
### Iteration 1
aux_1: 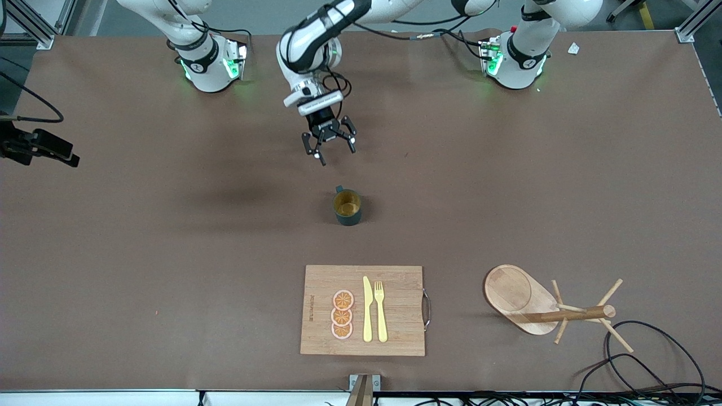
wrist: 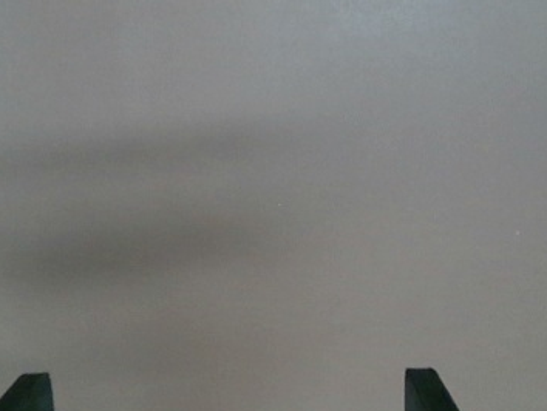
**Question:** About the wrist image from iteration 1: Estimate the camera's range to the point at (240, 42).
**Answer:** I'd say 0.544 meters.

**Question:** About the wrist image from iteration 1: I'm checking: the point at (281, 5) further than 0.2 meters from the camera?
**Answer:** yes


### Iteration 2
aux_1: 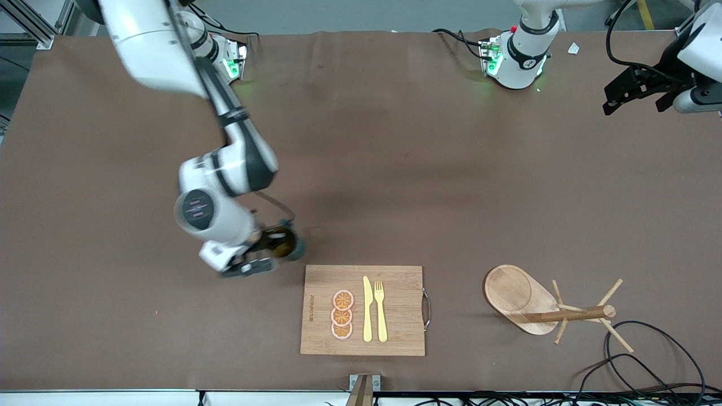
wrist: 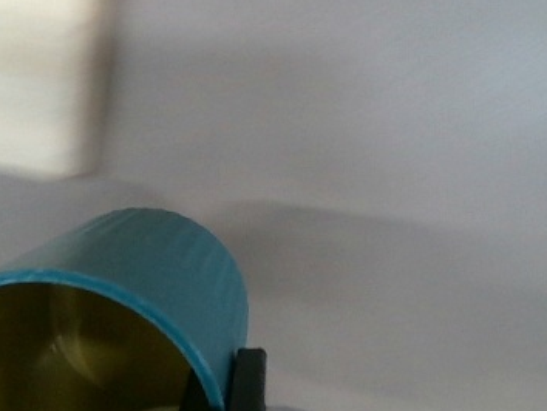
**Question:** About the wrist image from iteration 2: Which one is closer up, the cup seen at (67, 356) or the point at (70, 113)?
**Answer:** the cup seen at (67, 356)

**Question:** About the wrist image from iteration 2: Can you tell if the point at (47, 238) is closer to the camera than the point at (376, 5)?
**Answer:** no

